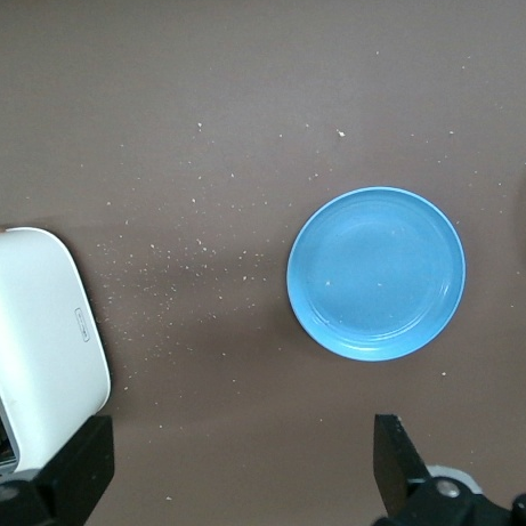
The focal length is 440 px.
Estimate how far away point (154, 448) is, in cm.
54.7
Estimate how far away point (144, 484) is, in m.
0.556
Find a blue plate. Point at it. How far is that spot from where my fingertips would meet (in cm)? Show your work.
Where the fingertips would meet: pixel (245, 424), depth ~ 16.4 cm
Blue plate: pixel (377, 266), depth ~ 50.5 cm
Forward = object depth - fingertip depth = 50.5 - 16.4 = 34.1 cm
Right of the fingertips ~ 12.9 cm
Down from the fingertips ~ -5.1 cm
Straight-line distance = sqrt(forward**2 + right**2 + down**2) = sqrt(34.1**2 + 12.9**2 + (-5.1)**2) = 36.8 cm
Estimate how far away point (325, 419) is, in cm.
54.5
